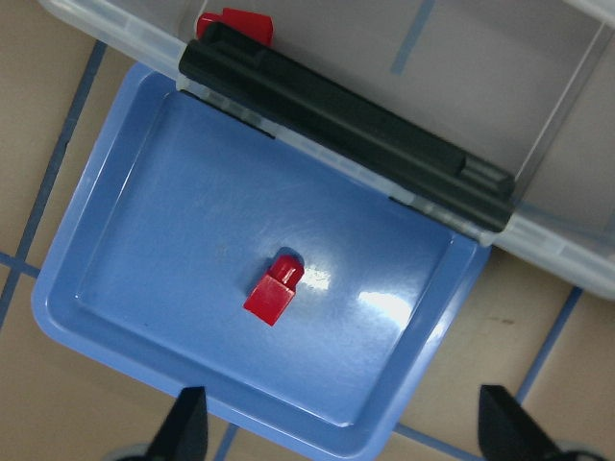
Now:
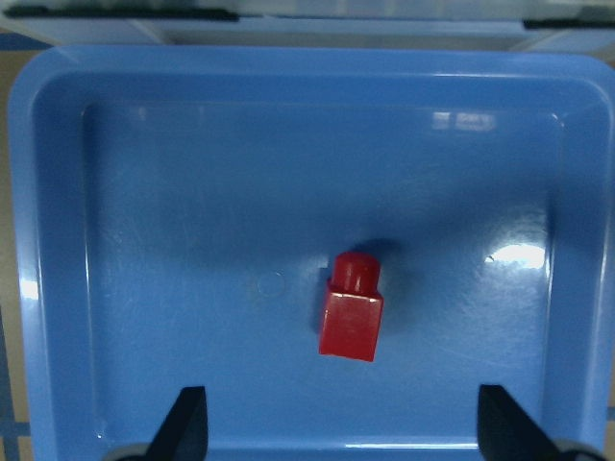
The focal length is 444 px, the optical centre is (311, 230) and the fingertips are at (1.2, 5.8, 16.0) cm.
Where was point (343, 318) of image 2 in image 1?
[266, 293]
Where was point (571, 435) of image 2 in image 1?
[369, 431]
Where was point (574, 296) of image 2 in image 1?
[410, 345]
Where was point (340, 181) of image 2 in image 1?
[305, 212]
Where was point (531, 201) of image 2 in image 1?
[414, 277]
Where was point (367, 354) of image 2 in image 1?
[270, 322]
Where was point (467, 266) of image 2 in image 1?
[357, 298]
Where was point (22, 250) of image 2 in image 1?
[94, 155]
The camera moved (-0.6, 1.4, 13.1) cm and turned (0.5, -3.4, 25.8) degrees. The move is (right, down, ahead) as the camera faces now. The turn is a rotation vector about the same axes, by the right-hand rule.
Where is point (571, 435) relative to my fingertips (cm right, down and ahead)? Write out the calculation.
In image 1: (369, 431)
Lens distortion: small
Corrected for the turn = (369, 431) rotated by (-0.5, 3.4, -25.8) degrees = (480, 387)
Parallax in x = 480 - 571 = -91 px
Pixels from centre = 480 - 311 = 169 px
Depth = (focal length * move right - pixels from centre * move ahead) / parallax = (444 * (-0.6) - 169 * 13.1) / (-91) = (-266.4 - 2213.9) / (-91) = -2480.3 / (-91) = 27.3 cm
Right of the camera = (x - centre x) * depth / focal length = (571 - 311) * 27.3 / 444 = 16.0 cm
Down from the camera = (y - centre y) * depth / focal length = (435 - 230) * 27.3 / 444 = 12.6 cm
Offset = (right, down, depth) - fingertips = (16.0, 12.6, 27.3) - (1.2, 5.8, 16.0) = (14.8, 6.8, 11.3) cm
Would closing now pinch that exact spot? no
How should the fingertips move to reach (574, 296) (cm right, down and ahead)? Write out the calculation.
In image 1: (410, 345)
Lens distortion: small
Corrected for the turn = (410, 345) rotated by (-0.5, 3.4, -25.8) degrees = (480, 290)
Parallax in x = 480 - 574 = -94 px
Pixels from centre = 480 - 311 = 169 px
Depth = (focal length * move right - pixels from centre * move ahead) / parallax = (444 * (-0.6) - 169 * 13.1) / (-94) = (-266.4 - 2213.9) / (-94) = -2480.3 / (-94) = 26.4 cm
Right of the camera = (x - centre x) * depth / focal length = (574 - 311) * 26.4 / 444 = 15.6 cm
Down from the camera = (y - centre y) * depth / focal length = (296 - 230) * 26.4 / 444 = 3.9 cm
Offset = (right, down, depth) - fingertips = (15.6, 3.9, 26.4) - (1.2, 5.8, 16.0) = (14.4, -1.9, 10.4) cm
Would closing now pinch that exact spot? no
